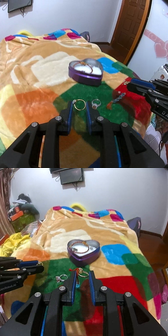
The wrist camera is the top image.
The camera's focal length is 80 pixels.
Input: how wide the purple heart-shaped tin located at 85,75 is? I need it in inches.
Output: 3.6
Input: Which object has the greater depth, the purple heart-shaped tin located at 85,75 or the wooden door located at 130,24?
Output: wooden door
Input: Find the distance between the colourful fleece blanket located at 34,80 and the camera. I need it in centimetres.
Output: 20.1
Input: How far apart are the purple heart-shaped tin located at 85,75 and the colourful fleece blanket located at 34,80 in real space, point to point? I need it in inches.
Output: 5.7
